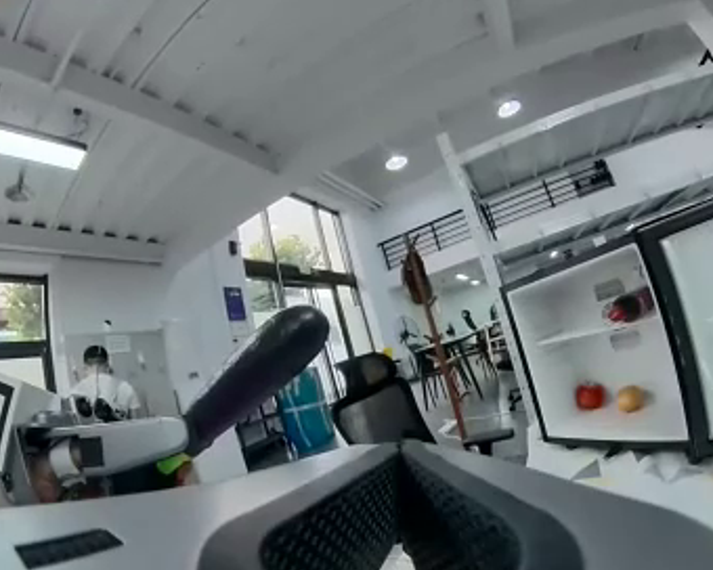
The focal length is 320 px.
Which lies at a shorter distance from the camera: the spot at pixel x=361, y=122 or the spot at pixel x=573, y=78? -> The spot at pixel x=361, y=122.
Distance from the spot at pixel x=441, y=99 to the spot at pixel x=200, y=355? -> Roughly 3.37 metres.
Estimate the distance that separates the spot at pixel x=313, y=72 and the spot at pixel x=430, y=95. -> Roughly 0.77 metres.
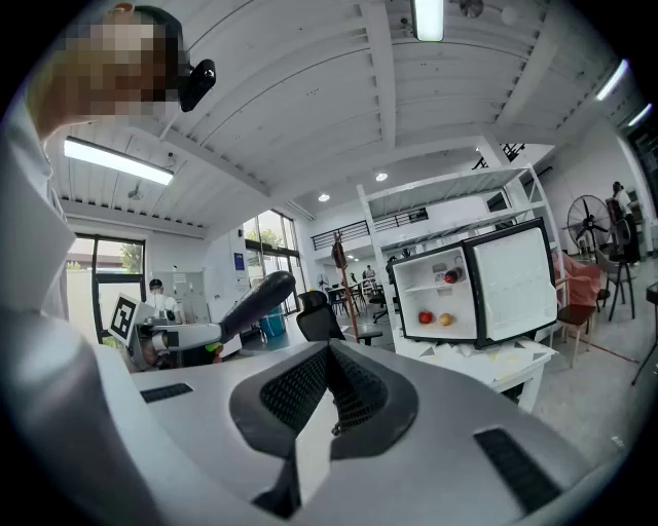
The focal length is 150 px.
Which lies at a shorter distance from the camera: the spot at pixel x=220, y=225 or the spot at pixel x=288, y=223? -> The spot at pixel x=220, y=225.
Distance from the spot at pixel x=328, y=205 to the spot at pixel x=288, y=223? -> Roughly 1.93 metres.
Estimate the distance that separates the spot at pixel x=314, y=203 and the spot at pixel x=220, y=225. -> Roughly 4.25 metres.
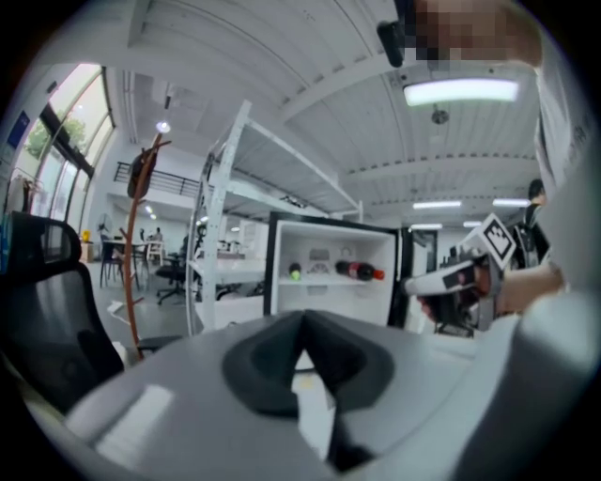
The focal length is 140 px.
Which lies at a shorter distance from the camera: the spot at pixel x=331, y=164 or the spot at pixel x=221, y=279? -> The spot at pixel x=221, y=279.
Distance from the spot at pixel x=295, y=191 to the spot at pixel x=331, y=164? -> Roughly 1.19 metres.
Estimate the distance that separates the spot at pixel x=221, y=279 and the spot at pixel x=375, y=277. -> Roughly 0.59 metres.
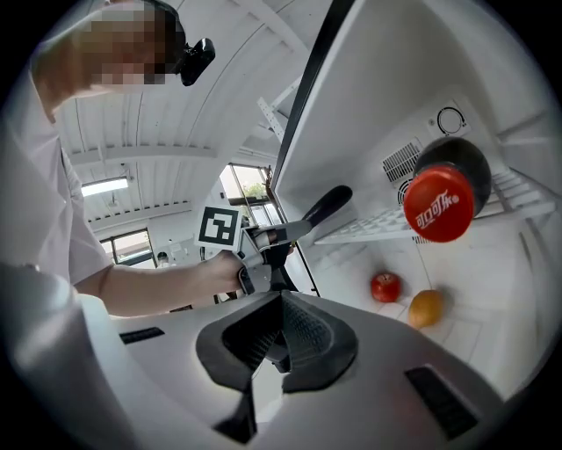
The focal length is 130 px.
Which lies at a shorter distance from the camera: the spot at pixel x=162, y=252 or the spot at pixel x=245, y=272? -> The spot at pixel x=245, y=272.
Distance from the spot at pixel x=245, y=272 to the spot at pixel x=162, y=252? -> Roughly 2.94 metres.
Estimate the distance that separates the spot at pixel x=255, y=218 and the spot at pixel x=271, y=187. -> Roughly 4.71 metres.
